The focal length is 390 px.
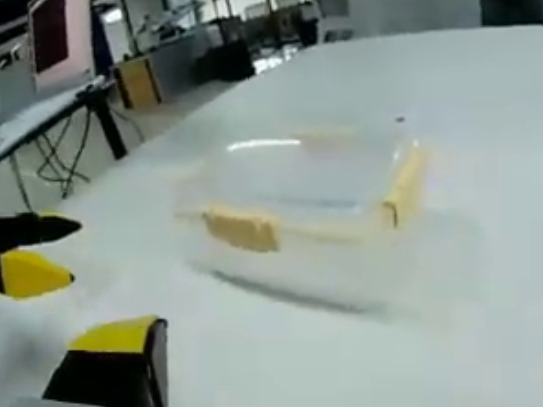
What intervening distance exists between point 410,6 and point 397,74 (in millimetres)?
713

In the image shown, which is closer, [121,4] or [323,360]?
[323,360]

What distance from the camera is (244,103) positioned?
75.2 cm

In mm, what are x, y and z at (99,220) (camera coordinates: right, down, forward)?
(-230, 28, 486)

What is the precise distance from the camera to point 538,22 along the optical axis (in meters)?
1.69

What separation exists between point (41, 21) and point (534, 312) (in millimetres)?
998

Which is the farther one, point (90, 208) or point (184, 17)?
point (184, 17)

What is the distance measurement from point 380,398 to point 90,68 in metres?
0.69

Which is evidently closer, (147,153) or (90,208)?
(90,208)

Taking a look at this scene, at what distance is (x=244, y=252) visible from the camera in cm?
25.3

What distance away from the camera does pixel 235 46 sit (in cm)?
475.7

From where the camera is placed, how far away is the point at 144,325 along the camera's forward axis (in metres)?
0.11

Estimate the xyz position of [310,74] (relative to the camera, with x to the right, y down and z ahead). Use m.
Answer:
(0.081, -0.281, 0.814)

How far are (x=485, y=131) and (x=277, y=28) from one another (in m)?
4.94

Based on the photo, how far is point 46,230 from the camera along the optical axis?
31.3cm

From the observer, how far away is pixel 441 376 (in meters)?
0.18

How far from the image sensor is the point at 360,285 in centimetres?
25.5

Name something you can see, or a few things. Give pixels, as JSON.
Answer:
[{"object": "clear plastic food container", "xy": [309, 198]}]
